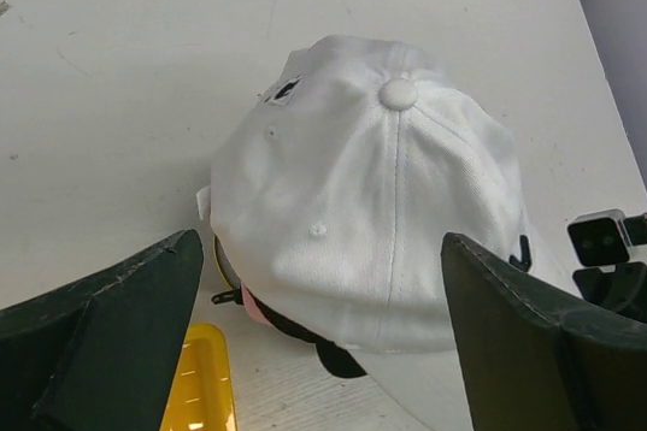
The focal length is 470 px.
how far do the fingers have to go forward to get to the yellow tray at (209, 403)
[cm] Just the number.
3.5
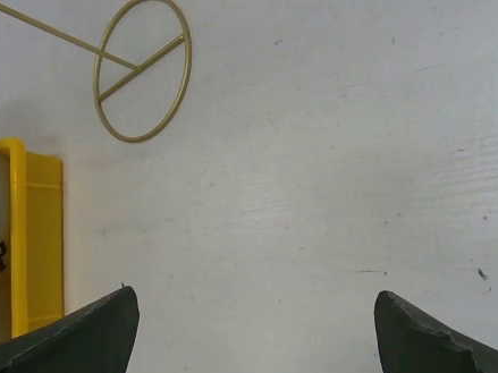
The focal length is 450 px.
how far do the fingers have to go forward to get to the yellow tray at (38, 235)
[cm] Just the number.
24.1
